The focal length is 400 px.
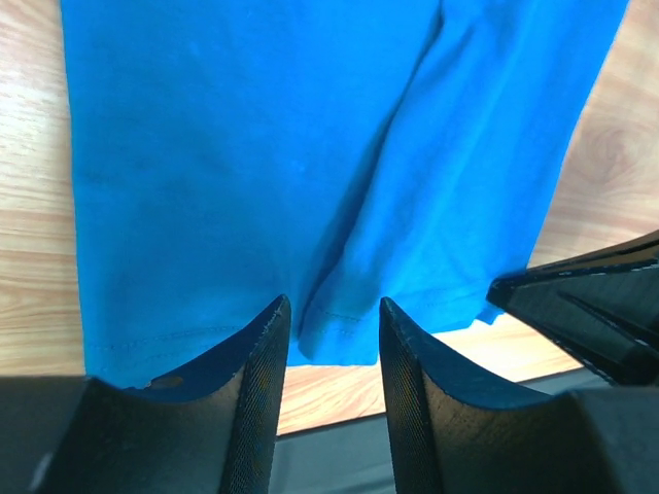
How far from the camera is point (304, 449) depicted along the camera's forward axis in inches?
8.08

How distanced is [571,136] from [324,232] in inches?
5.27

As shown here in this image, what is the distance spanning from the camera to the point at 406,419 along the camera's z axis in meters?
0.087

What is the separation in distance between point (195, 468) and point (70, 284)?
9.0 centimetres

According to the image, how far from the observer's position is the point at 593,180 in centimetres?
22.4

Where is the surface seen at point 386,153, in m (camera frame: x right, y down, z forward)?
(0.019, -0.036, 0.149)

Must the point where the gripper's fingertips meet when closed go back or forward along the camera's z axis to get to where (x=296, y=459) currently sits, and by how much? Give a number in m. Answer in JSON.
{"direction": "forward", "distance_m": 0.056}

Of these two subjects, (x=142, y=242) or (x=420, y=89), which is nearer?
(x=142, y=242)

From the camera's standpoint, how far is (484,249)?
0.197m

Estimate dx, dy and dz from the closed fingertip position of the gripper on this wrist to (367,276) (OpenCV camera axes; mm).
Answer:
(14, -10, 17)

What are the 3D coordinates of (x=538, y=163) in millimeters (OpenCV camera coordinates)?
(96, -42, 191)

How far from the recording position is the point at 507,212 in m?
0.195

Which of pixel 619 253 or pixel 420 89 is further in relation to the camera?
pixel 619 253

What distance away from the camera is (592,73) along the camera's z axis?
18.1 centimetres

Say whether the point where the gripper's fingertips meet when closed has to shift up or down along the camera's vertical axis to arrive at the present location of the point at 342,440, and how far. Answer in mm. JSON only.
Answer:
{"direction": "down", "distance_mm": 84}

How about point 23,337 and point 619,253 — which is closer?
point 23,337

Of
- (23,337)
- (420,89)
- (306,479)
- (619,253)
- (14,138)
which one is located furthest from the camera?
(306,479)

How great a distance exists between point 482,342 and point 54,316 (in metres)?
0.217

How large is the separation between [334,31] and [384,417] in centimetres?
19.6

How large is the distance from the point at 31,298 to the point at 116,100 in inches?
2.52

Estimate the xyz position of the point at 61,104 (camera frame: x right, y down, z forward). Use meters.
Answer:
(-0.069, -0.037, 0.100)

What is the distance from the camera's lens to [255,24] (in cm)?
11.2

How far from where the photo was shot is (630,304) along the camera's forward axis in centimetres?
17.3

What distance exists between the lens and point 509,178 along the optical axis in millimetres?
188

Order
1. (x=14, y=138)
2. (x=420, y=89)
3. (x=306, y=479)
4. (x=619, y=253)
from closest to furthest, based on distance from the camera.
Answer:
(x=14, y=138) < (x=420, y=89) < (x=619, y=253) < (x=306, y=479)

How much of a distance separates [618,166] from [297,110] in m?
0.201

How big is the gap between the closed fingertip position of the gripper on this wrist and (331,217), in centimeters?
3.3
